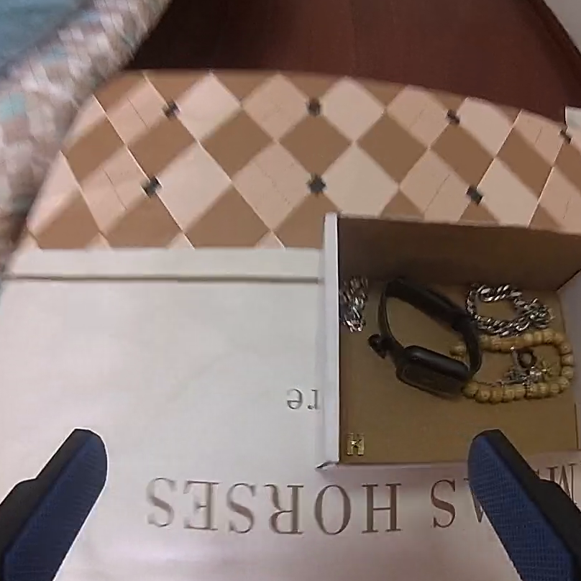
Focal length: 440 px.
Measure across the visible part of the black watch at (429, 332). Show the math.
Physical size ≈ 5.6 cm
Endpoints: (409, 384), (444, 295)
Size in the image = √((444 - 409)² + (384 - 295)²) = 96 px
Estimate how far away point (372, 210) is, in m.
0.299
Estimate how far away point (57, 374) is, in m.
0.253
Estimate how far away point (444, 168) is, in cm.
31.5
